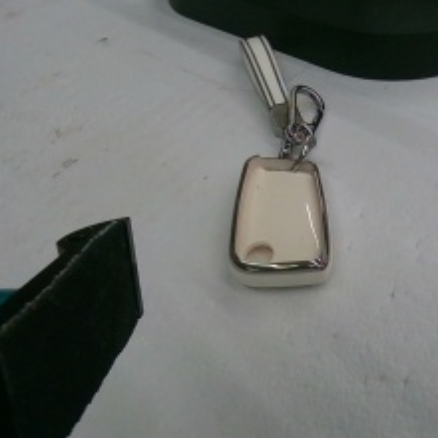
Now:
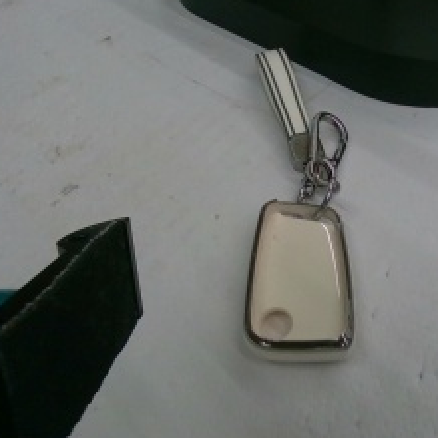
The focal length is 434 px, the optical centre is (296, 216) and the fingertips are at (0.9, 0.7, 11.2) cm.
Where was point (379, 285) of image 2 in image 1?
[353, 224]
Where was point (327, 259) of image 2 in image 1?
[305, 202]
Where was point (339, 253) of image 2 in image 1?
[316, 196]
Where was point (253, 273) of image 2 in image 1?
[238, 215]
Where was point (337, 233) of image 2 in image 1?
[314, 180]
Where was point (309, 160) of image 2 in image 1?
[288, 124]
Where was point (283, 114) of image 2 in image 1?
[264, 89]
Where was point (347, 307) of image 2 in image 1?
[324, 238]
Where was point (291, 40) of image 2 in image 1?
[272, 29]
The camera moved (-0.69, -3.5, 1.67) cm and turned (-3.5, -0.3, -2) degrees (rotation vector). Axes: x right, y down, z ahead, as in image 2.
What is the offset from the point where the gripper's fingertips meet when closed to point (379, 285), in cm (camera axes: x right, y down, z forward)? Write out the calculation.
In image 1: (353, 224)
Lens distortion: small
Without the rotation = (353, 224) rotated by (3.5, 0.3, 2) degrees = (355, 200)
Shift in y = 200 − 285 = -85 px
Pixels from centre = 200 − 216 = -16 px
Depth = (focal length × move down − pixels from centre × move ahead) ÷ shift = (434 × (-3.5) − (-16) × 1.67) ÷ (-85) = (-1519 − (-26.72)) ÷ (-85) = -1492.28 ÷ (-85) = 17.6 cm
Right of the camera = (x − centre x) × depth ÷ focal length = (379 − 296) × 17.6 ÷ 434 = 3.4 cm
Down from the camera = (y − centre y) × depth ÷ focal length = (285 − 216) × 17.6 ÷ 434 = 2.8 cm
From the fingertips = (right, down, depth) − fingertips = (3.4, 2.8, 17.6) − (0.9, 0.7, 11.2) = (2.5, 2.1, 6.4) cm
Between the fingers? no
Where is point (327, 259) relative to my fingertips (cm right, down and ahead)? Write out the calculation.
In image 1: (305, 202)
Lens distortion: small
Without the rotation = (305, 202) rotated by (3.5, 0.3, 2) degrees = (308, 176)
Shift in y = 176 − 259 = -83 px
Pixels from centre = 176 − 216 = -40 px
Depth = (focal length × move down − pixels from centre × move ahead) ÷ shift = (434 × (-3.5) − (-40) × 1.67) ÷ (-83) = (-1519 − (-66.8)) ÷ (-83) = -1452.2 ÷ (-83) = 17.5 cm
Right of the camera = (x − centre x) × depth ÷ focal length = (327 − 296) × 17.5 ÷ 434 = 1.2 cm
Down from the camera = (y − centre y) × depth ÷ focal length = (259 − 216) × 17.5 ÷ 434 = 1.7 cm
From the fingertips = (right, down, depth) − fingertips = (1.2, 1.7, 17.5) − (0.9, 0.7, 11.2) = (0.3, 1.0, 6.3) cm
Between the fingers? no
